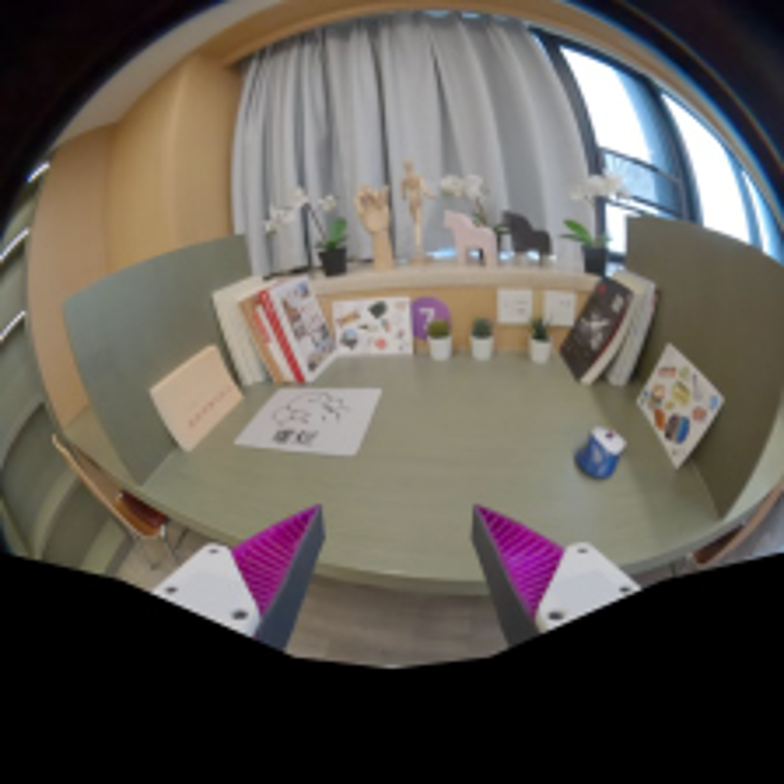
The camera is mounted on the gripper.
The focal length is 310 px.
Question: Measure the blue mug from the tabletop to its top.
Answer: 1.7 in

